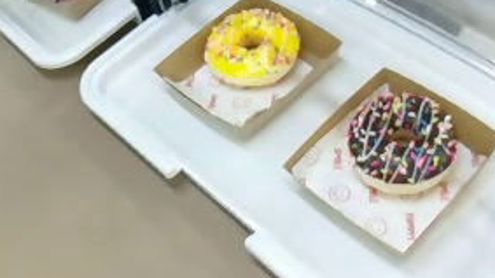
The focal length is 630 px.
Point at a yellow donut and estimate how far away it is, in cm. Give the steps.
Position in the image: (254, 42)
Opposite edges: (207, 48), (298, 48)
Apparent span = 298 − 207 = 91 px
Physical span ≈ 9.0 cm
Distance from the camera = focal length × physical span ÷ apparent span = 630 × 9.0 ÷ 91 = 62.3 cm
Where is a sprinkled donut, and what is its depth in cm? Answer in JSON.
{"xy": [401, 133], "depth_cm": 49.9}
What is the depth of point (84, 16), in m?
0.76
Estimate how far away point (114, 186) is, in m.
0.60
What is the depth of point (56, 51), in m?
0.73
